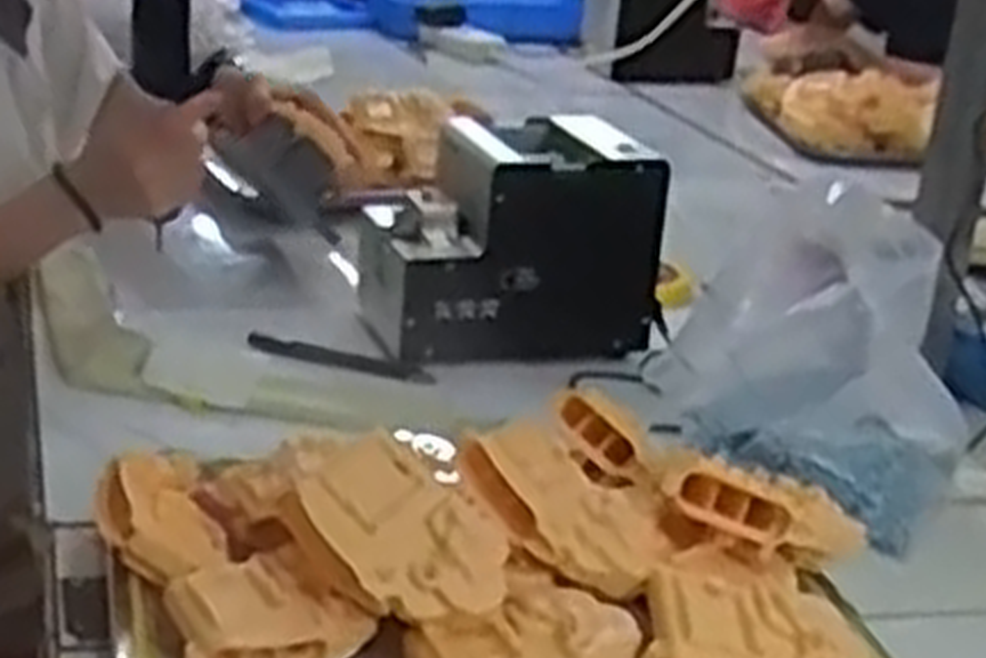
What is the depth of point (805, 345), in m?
0.83
